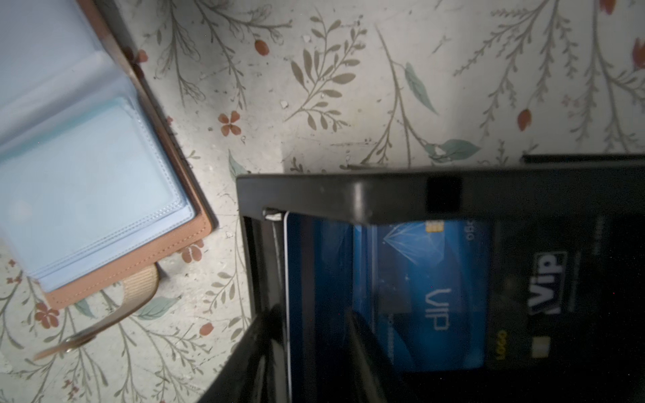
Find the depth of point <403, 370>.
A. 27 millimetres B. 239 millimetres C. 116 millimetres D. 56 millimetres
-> C
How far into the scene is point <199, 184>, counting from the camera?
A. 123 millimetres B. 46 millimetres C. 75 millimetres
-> A
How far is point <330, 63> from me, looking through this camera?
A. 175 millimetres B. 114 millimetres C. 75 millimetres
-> B
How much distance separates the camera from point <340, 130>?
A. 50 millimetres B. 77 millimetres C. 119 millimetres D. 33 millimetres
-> C
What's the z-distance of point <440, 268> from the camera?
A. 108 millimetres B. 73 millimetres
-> A
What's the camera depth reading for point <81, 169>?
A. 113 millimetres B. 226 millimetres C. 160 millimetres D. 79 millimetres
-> A
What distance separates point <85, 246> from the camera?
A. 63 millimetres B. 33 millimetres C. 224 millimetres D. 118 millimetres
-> D
